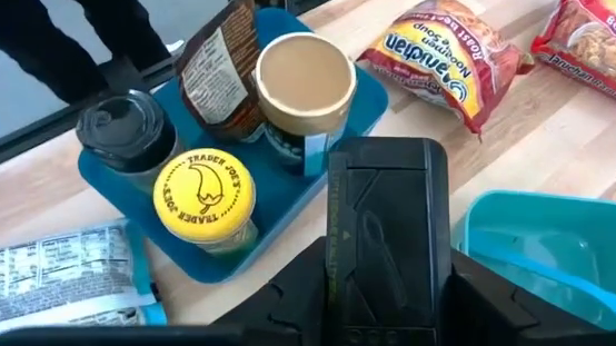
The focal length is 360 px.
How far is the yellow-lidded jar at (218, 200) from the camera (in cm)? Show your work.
Real size ~ 4.9 cm
Endpoints: (154, 202), (255, 199)
Size in the image = sqrt((255 - 154)**2 + (202 - 199)**2) = 101 px
Depth = focal length * real size / size in the image = 360 * 4.9 / 101 = 17.5 cm
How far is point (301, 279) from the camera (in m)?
0.076
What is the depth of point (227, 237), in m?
0.188
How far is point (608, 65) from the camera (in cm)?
35.0
